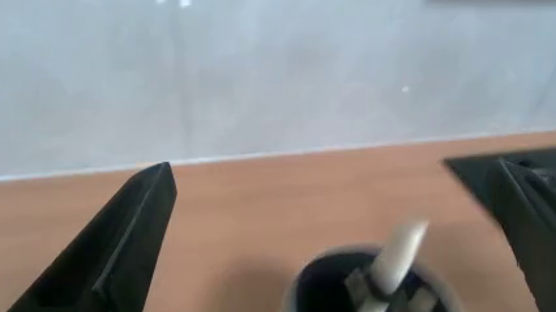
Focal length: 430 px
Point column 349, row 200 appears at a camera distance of 79.1cm.
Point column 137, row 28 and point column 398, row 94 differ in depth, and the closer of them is point column 137, row 28.
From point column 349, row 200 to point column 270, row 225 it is 16.8cm.
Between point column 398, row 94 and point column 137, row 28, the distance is 52.2cm.
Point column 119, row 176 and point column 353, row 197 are 42.4cm apart.
